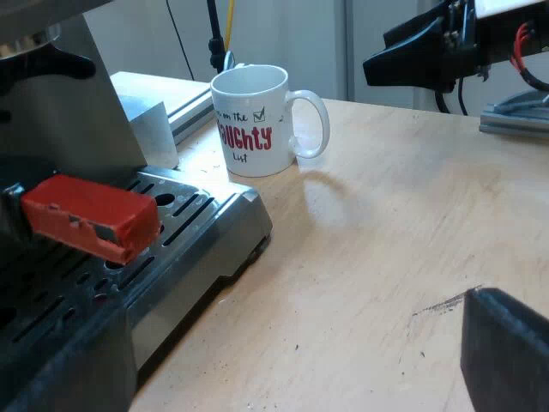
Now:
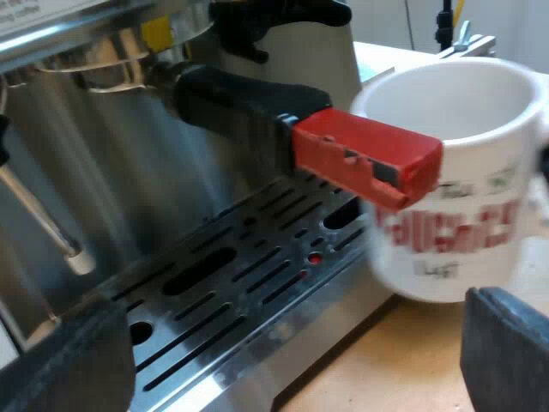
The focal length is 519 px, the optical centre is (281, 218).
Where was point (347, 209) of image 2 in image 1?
hidden
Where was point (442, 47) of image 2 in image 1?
[218, 72]
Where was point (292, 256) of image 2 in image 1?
[76, 303]
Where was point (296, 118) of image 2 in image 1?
[22, 189]
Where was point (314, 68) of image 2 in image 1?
[74, 114]
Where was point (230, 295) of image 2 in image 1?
[12, 357]
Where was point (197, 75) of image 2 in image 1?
out of view
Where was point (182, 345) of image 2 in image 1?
out of view
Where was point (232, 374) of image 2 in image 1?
out of view
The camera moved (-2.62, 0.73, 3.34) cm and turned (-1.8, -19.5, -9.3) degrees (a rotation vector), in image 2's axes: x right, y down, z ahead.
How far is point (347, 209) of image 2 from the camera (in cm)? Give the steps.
Same point in image 1: hidden, so can't triangulate
Estimated depth ≈ 38.0 cm
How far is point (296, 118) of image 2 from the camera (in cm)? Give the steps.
Same point in image 1: (22, 189)
Lens distortion: small
Corrected for the turn = (22, 189) rotated by (1.8, 19.5, 9.3) degrees = (224, 152)
Disparity in x = 224 - 296 = -72 px
Pixels from centre = 224 - 281 = -57 px
Depth = (focal length * move right - pixels from centre * move ahead) / disparity = (519 * (-2.62) - (-57) * 3.34) / (-72) = (-1359.78 - (-190.38)) / (-72) = -1169.4 / (-72) = 16.2 cm
